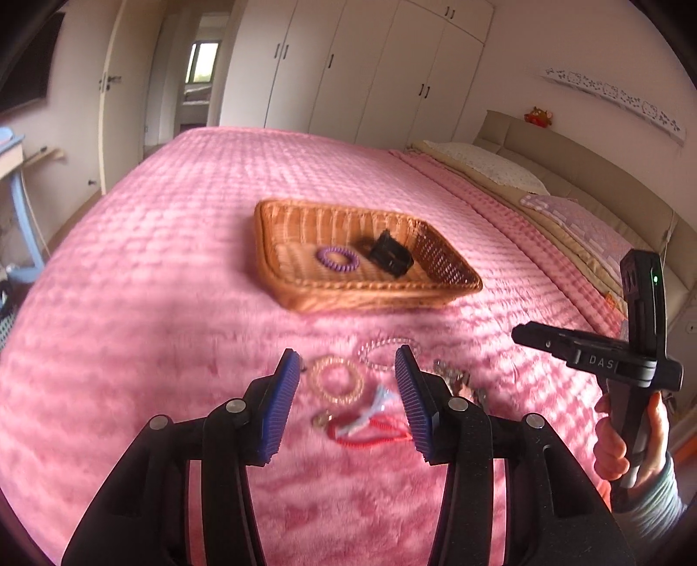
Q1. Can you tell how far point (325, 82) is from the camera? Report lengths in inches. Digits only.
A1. 62.8

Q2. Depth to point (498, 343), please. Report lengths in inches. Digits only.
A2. 13.4

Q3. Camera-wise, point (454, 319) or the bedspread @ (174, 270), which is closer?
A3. bedspread @ (174, 270)

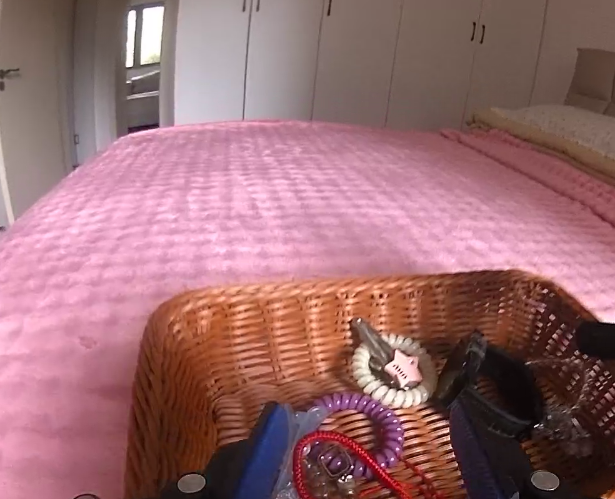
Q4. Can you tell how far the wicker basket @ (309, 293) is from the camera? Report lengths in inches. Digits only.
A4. 9.2

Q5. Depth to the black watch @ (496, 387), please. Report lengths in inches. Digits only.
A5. 8.2

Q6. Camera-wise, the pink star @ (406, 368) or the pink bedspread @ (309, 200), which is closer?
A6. pink star

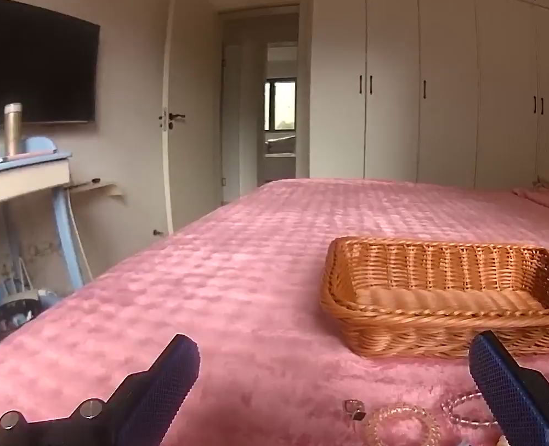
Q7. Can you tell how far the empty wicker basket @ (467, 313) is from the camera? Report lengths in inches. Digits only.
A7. 8.3

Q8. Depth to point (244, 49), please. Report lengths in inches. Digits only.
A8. 146.2

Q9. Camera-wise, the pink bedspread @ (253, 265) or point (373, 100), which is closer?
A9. pink bedspread @ (253, 265)

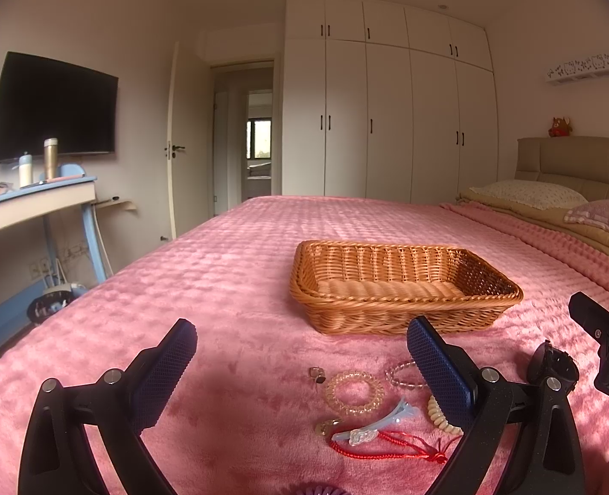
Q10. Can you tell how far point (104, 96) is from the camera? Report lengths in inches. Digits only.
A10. 43.0

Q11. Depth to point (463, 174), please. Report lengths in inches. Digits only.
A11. 80.3

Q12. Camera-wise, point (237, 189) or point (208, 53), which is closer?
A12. point (208, 53)

